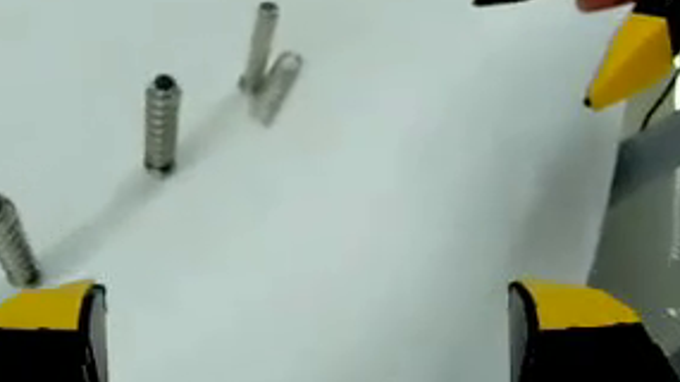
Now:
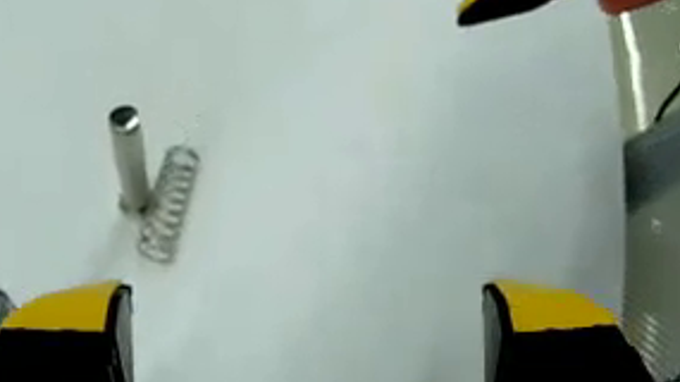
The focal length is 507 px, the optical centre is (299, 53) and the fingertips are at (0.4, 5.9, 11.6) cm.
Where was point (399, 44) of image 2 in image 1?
[437, 52]
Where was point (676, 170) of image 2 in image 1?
[656, 170]
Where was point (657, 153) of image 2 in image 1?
[643, 155]
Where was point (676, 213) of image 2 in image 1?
[651, 205]
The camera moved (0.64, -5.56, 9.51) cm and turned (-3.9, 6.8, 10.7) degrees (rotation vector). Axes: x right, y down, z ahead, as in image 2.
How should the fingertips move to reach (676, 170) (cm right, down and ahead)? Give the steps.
Match in image 1: (656, 170)
Lens distortion: too large to triangulate
Depth by eye ≈ 24.4 cm
Right of the camera ≈ 23.3 cm
Down from the camera ≈ 7.3 cm
From the fingertips = (right, down, depth) − fingertips = (23.3, 7.3, 24.4) − (0.4, 5.9, 11.6) = (22.9, 1.4, 12.8) cm
Between the fingers? no
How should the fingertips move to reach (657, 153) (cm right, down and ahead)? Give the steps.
Match in image 1: (643, 155)
Lens distortion: too large to triangulate
Depth by eye ≈ 26.1 cm
Right of the camera ≈ 22.9 cm
Down from the camera ≈ 6.4 cm
From the fingertips = (right, down, depth) − fingertips = (22.9, 6.4, 26.1) − (0.4, 5.9, 11.6) = (22.5, 0.5, 14.5) cm
Between the fingers? no
